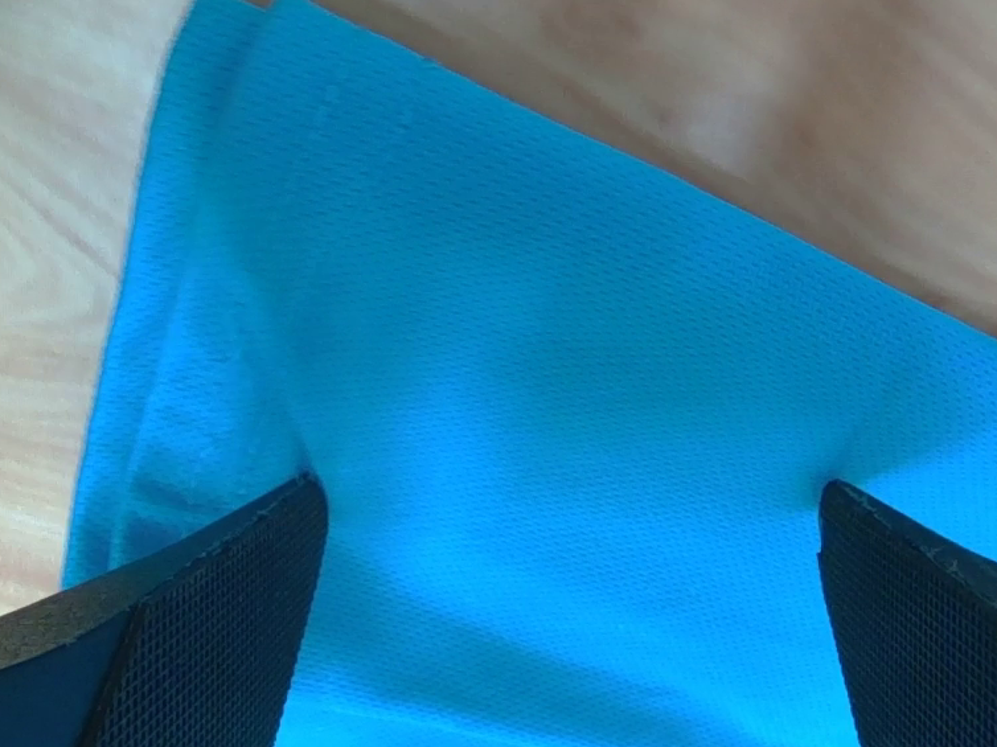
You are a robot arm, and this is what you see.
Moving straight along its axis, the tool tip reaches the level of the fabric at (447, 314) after 11 millimetres.
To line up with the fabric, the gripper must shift left.
